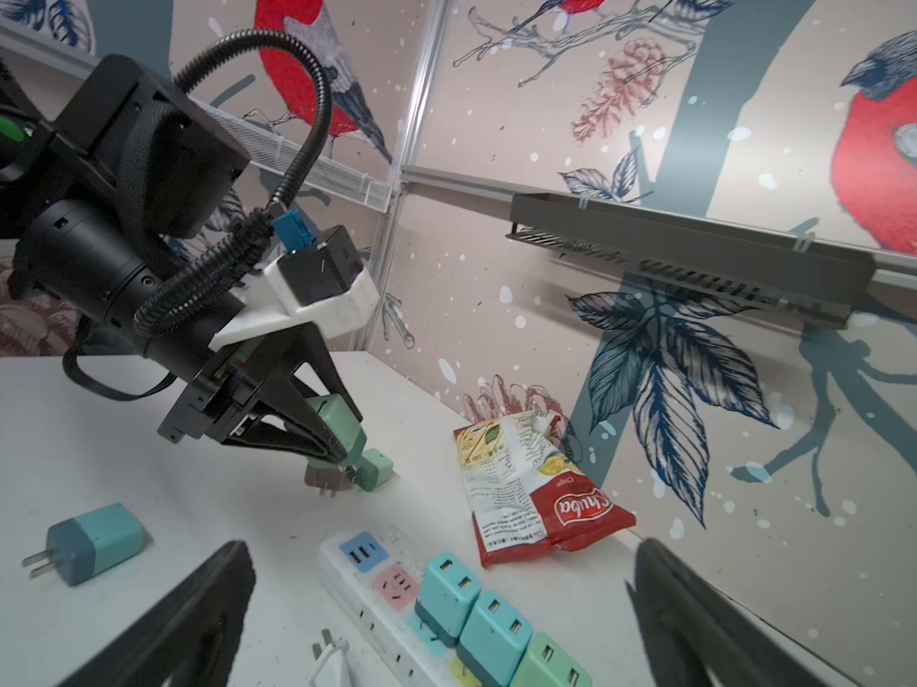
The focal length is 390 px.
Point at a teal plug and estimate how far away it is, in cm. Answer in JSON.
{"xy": [94, 540], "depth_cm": 28.5}
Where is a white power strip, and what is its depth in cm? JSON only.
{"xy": [369, 566], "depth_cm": 33.3}
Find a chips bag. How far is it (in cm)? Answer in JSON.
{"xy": [537, 504], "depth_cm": 46.0}
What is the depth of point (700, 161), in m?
0.570
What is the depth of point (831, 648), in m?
0.464
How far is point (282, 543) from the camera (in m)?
0.366
